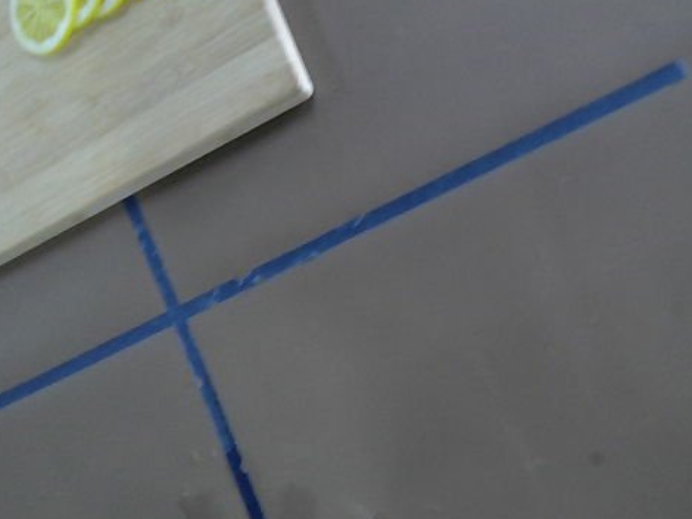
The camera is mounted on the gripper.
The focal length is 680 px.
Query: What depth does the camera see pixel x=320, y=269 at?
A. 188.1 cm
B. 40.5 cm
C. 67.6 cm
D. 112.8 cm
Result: B. 40.5 cm
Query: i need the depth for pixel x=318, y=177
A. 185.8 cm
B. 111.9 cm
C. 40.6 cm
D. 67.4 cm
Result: C. 40.6 cm
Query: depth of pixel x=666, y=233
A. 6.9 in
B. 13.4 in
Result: B. 13.4 in
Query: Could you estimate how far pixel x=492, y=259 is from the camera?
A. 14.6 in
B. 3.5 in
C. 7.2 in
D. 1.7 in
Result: A. 14.6 in
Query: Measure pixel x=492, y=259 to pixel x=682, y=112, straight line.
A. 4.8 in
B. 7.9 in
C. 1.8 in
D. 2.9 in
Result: A. 4.8 in
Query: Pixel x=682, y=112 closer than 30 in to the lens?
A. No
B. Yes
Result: B. Yes
